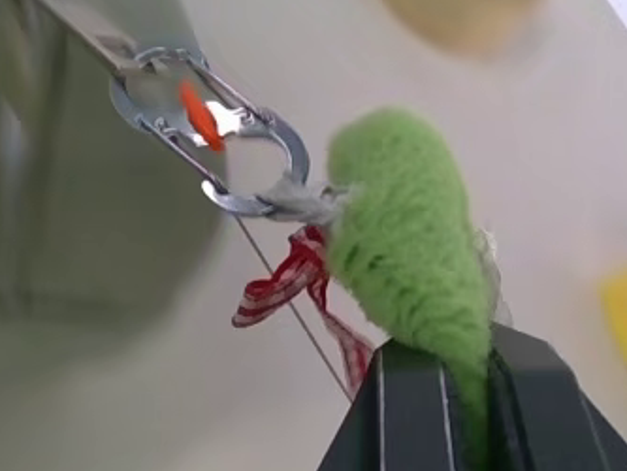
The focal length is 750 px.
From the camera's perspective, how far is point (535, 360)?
7.9 centimetres

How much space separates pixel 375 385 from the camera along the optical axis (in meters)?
0.08

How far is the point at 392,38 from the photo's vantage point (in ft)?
1.46

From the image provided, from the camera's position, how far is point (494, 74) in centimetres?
47.6

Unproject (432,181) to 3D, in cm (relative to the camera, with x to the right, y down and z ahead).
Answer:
(1.4, -0.6, 9.0)

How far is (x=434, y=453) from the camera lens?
66 mm

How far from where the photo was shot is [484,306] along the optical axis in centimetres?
8.2

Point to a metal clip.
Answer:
(215, 134)

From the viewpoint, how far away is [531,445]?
66 mm

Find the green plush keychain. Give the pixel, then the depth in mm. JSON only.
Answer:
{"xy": [417, 245], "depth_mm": 85}

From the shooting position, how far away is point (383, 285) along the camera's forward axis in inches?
3.41

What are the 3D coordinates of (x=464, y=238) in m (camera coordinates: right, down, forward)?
(0.018, 0.000, 0.087)
